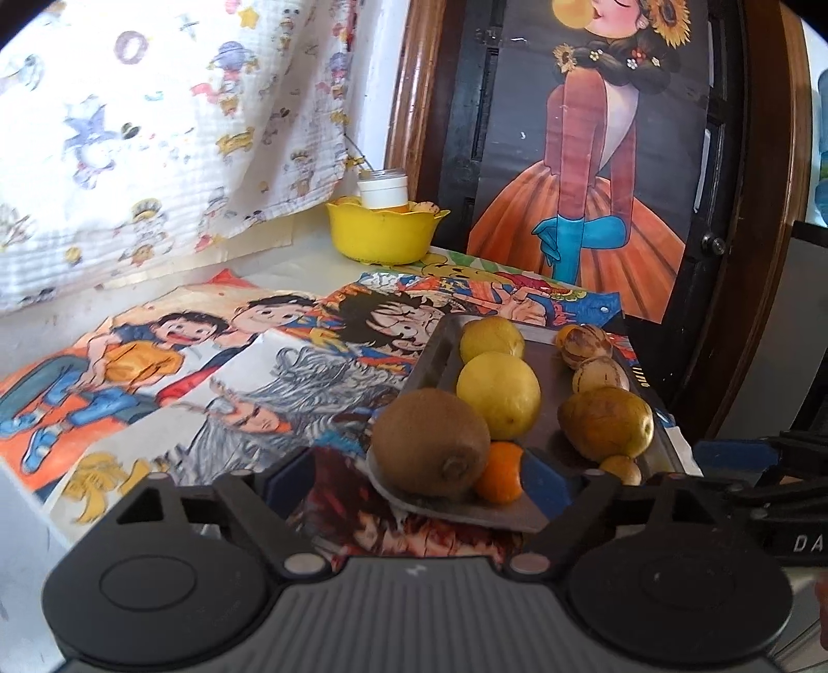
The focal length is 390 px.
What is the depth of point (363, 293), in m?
0.485
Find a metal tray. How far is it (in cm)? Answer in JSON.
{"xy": [438, 367], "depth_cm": 32.3}
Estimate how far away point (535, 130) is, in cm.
81.2
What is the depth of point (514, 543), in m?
0.175
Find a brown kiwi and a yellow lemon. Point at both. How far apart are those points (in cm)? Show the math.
Brown kiwi: at (429, 440), depth ≈ 16.8 cm
Yellow lemon: at (498, 384), depth ≈ 22.8 cm
Offset across the image ≈ 4.8 cm
Depth offset = 22.8 - 16.8 = 6.0 cm
Straight-line distance = sqrt(offset across the image^2 + depth offset^2) = sqrt(4.8^2 + 6.0^2) = 7.7 cm
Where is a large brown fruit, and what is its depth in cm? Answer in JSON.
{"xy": [605, 421], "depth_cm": 21.5}
